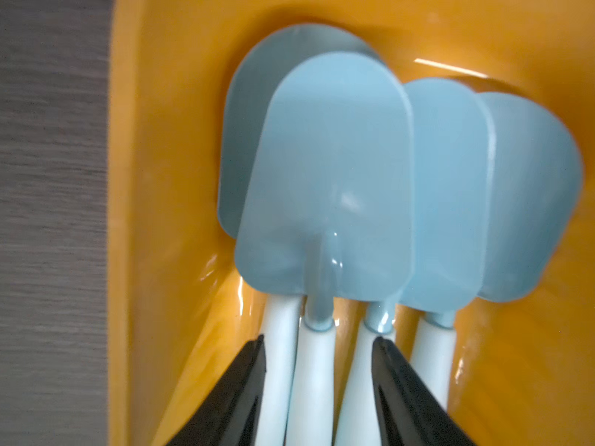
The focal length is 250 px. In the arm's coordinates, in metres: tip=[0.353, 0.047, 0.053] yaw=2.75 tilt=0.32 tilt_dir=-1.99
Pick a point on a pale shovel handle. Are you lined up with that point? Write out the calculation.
Pale shovel handle: at (281, 313)
Spot straight below the gripper: (313, 336)
Gap right in the image ≈ -0.014 m
Gap up in the image ≈ 0.008 m
Image right, in the arm's axes = (cos(yaw), sin(yaw)) = (cos(2.75), sin(2.75)) = (-0.924, 0.382)
Image up, in the arm's axes = (-sin(yaw), cos(yaw)) = (-0.382, -0.924)
Move = gap right · image right + gap up · image up = -0.014 · (-0.924, 0.382) + 0.008 · (-0.382, -0.924) = (0.010, -0.013) m
New position = tip + move = (0.353, 0.047) + (0.010, -0.013) = (0.363, 0.034) m
Length of the move = √(0.010² + (-0.013)²) = 0.016 m
Lined up (within 0.02 m)? 0.016 < 0.02, so yes
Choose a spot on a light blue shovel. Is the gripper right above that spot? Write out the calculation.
Light blue shovel: at (325, 242)
Spot straight below the gripper: (313, 336)
Gap right in the image ≈ 0.005 m
Gap up in the image ≈ 0.042 m
Image right, in the arm's axes = (cos(yaw), sin(yaw)) = (cos(2.75), sin(2.75)) = (-0.924, 0.382)
Image up, in the arm's axes = (-sin(yaw), cos(yaw)) = (-0.382, -0.924)
Move = gap right · image right + gap up · image up = 0.005 · (-0.924, 0.382) + 0.042 · (-0.382, -0.924) = (-0.021, -0.037) m
New position = tip + move = (0.353, 0.047) + (-0.021, -0.037) = (0.332, 0.010) m
Length of the move = √((-0.021)² + (-0.037)²) = 0.043 m
Lined up (within 0.02 m)? 0.043 ≥ 0.02, so no
